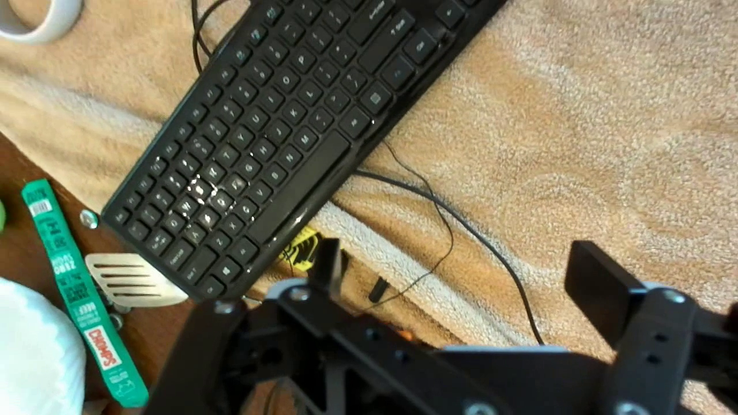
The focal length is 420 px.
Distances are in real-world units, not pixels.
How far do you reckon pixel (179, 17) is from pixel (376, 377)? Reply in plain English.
The distance separating pixel (179, 17) and pixel (376, 377) is roughly 37.0 cm.
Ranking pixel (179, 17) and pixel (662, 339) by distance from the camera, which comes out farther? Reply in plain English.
Out of pixel (179, 17) and pixel (662, 339), the one further from the camera is pixel (179, 17).
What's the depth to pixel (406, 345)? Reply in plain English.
The distance between the lens and pixel (406, 345) is 8.8 cm.
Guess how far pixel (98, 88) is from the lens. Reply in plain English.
The camera sees pixel (98, 88) at a depth of 37.9 cm.
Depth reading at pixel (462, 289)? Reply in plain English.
The distance from the camera to pixel (462, 289) is 36.3 cm.
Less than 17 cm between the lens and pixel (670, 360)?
Yes
